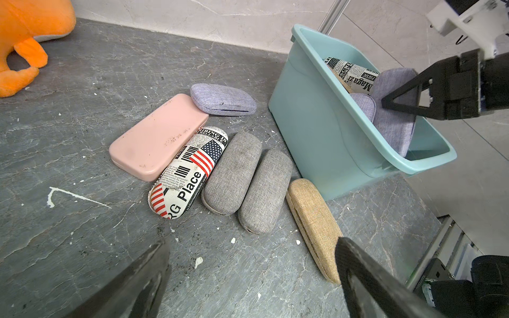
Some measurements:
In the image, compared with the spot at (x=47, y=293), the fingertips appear higher.
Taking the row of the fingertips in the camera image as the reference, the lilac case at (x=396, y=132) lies above it.
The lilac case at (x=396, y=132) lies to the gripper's right.
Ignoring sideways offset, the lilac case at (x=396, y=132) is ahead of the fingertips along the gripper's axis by 0.182 m.
